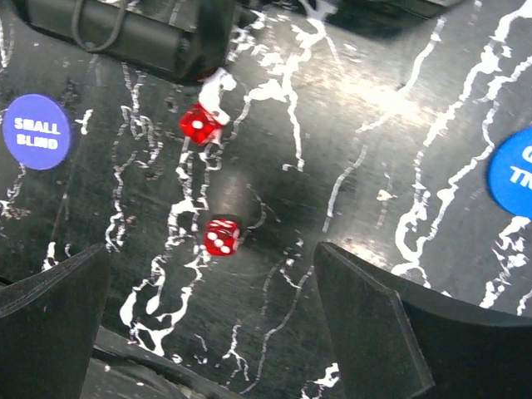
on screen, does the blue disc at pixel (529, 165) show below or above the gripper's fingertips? above
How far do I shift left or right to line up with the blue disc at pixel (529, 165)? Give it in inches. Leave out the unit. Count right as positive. +6.6
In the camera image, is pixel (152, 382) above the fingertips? no
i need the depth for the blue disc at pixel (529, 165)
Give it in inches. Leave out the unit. 7.2
